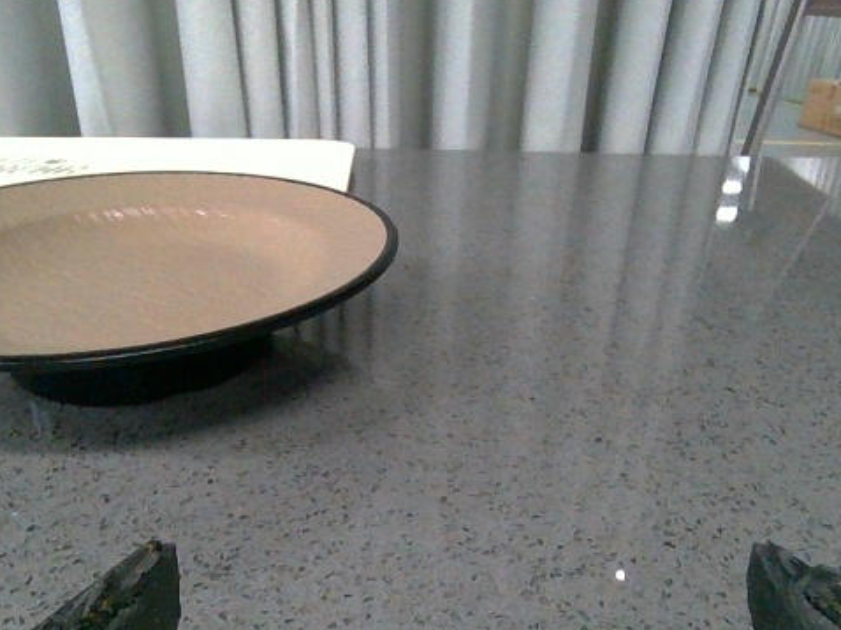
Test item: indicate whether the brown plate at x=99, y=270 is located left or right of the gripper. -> left
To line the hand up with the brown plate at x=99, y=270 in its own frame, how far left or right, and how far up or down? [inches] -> 5.8in left / 1.6in down
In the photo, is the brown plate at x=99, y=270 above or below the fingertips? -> above
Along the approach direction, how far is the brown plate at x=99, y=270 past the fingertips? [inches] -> 9.6in
